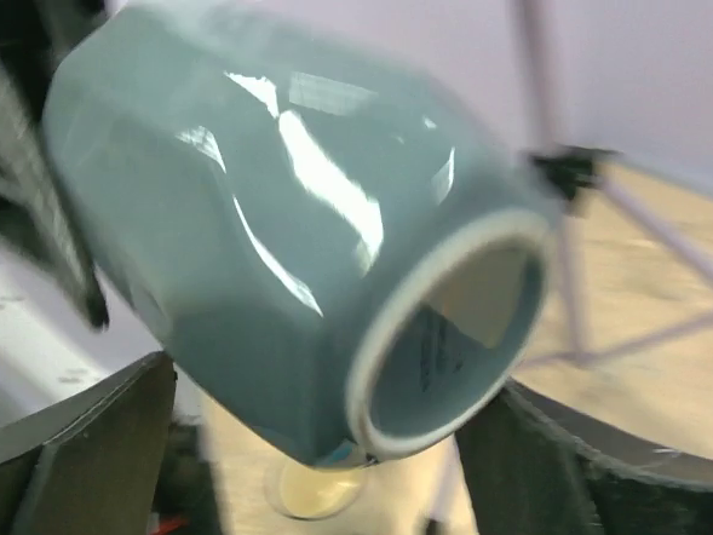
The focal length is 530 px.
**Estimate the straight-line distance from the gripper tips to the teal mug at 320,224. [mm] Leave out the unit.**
79

